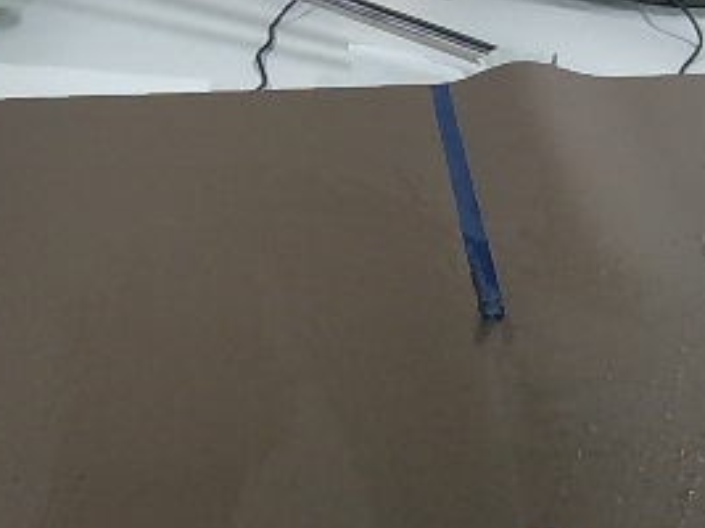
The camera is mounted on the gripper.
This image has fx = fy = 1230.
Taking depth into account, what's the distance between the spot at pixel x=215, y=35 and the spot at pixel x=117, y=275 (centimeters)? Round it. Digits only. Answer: 57
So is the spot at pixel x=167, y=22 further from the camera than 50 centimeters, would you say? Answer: yes
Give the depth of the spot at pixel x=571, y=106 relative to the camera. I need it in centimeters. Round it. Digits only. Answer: 65
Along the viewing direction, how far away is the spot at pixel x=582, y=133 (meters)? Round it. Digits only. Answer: 0.62
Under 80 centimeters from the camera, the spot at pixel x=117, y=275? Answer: yes
